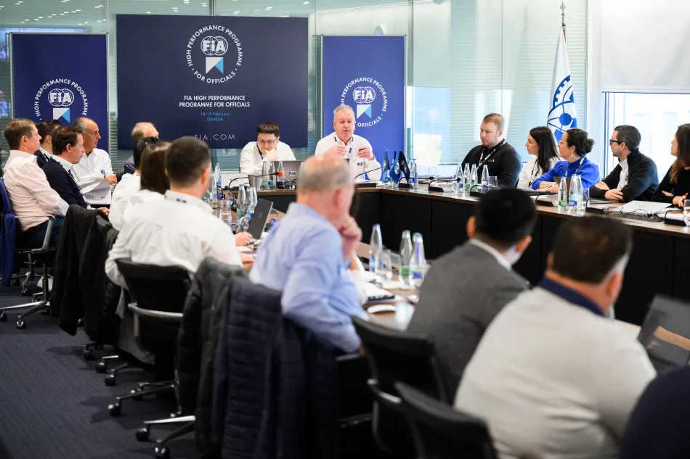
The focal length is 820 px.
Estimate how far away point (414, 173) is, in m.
7.574
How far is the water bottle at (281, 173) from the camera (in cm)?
748.6
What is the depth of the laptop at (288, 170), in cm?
757.4
